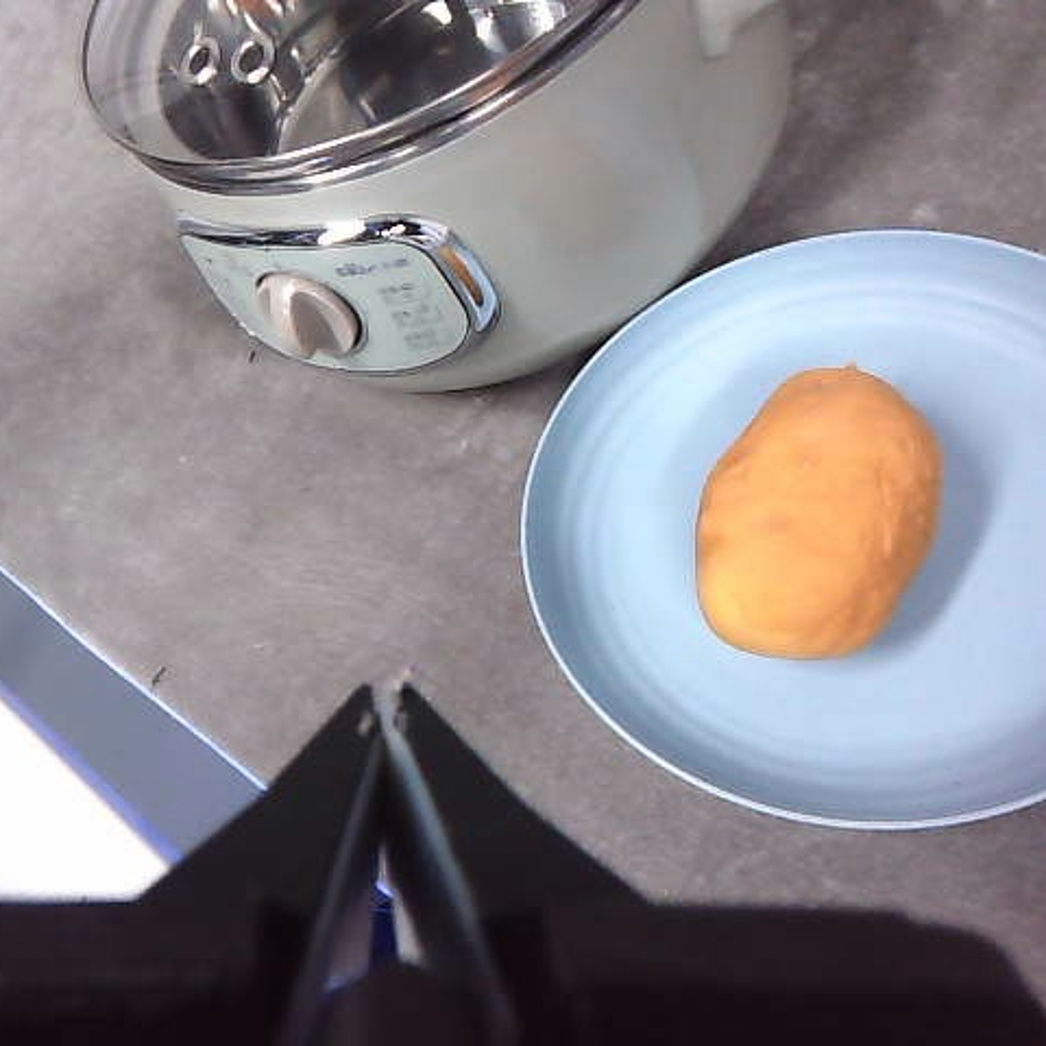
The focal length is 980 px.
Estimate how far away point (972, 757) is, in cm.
27.3
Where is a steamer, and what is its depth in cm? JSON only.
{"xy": [543, 219], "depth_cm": 31.4}
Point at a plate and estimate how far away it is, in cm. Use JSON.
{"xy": [630, 548], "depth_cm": 34.4}
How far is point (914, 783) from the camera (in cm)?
27.5
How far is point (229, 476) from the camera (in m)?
0.449
